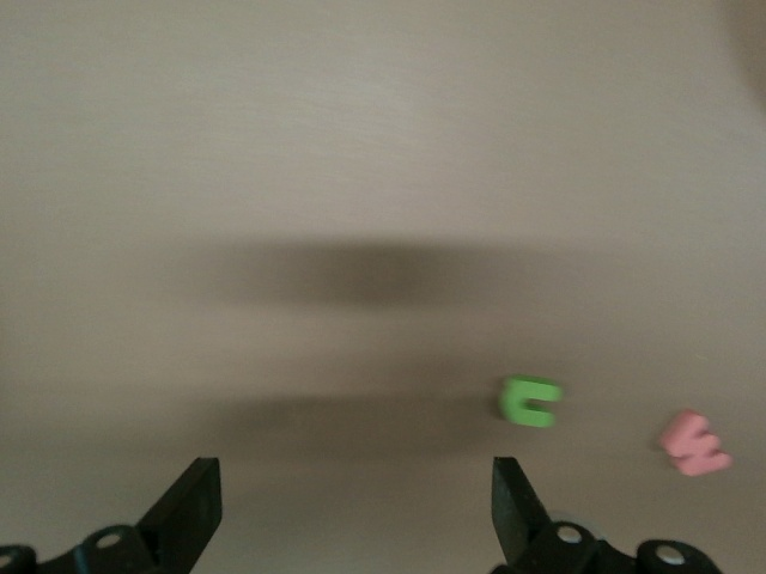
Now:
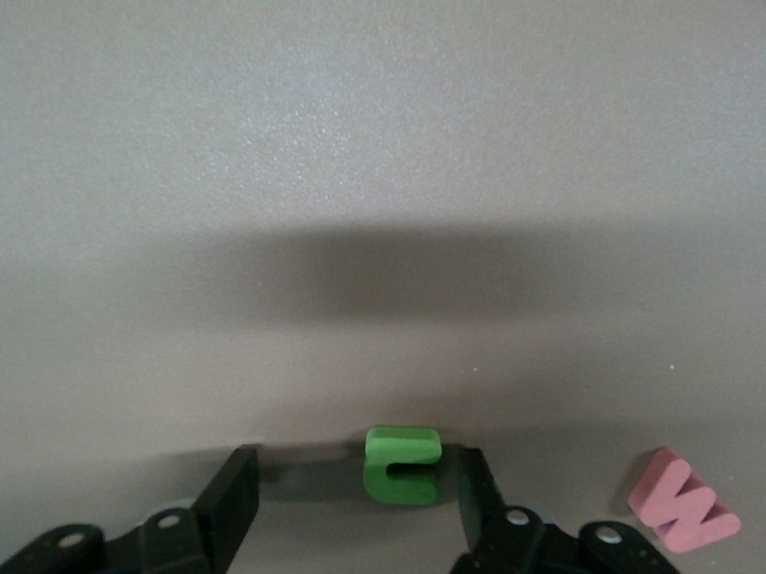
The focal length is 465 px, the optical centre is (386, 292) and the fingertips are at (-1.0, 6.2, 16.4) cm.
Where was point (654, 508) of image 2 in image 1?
[678, 446]
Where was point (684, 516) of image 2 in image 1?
[698, 452]
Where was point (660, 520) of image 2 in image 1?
[683, 454]
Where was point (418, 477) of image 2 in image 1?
[541, 409]
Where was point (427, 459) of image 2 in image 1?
[550, 398]
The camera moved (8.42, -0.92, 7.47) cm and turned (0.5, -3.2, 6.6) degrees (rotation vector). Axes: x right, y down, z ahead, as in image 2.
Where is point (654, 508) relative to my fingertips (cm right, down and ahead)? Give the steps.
Match in image 1: (678, 446)
Lens distortion: small
Without the rotation = (678, 446) rotated by (-0.5, 3.2, -6.6) degrees = (733, 419)
Parallax in y = 419 - 508 = -89 px
Pixels from centre = 419 - 292 = 127 px
Depth = (focal length * move down - pixels from centre * move ahead) / parallax = (465 * (-0.92) - 127 * 7.47) / (-89) = (-427.8 - 948.69) / (-89) = -1376.49 / (-89) = 15.5 cm
Right of the camera = (x - centre x) * depth / focal length = (654 - 386) * 15.5 / 465 = 8.9 cm
Down from the camera = (y - centre y) * depth / focal length = (508 - 292) * 15.5 / 465 = 7.2 cm
Offset = (right, down, depth) - fingertips = (8.9, 7.2, 15.5) - (-1.0, 6.2, 16.4) = (9.9, 1.0, -0.9) cm
Would closing now pinch that exact spot? no
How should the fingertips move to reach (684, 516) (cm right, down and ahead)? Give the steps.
Match in image 1: (698, 452)
Lens distortion: small
Without the rotation = (698, 452) rotated by (-0.5, 3.2, -6.6) degrees = (756, 423)
Parallax in y = 423 - 516 = -93 px
Pixels from centre = 423 - 292 = 131 px
Depth = (focal length * move down - pixels from centre * move ahead) / parallax = (465 * (-0.92) - 131 * 7.47) / (-93) = (-427.8 - 978.57) / (-93) = -1406.37 / (-93) = 15.1 cm
Right of the camera = (x - centre x) * depth / focal length = (684 - 386) * 15.1 / 465 = 9.7 cm
Down from the camera = (y - centre y) * depth / focal length = (516 - 292) * 15.1 / 465 = 7.3 cm
Offset = (right, down, depth) - fingertips = (9.7, 7.3, 15.1) - (-1.0, 6.2, 16.4) = (10.7, 1.1, -1.3) cm
Would closing now pinch that exact spot? no
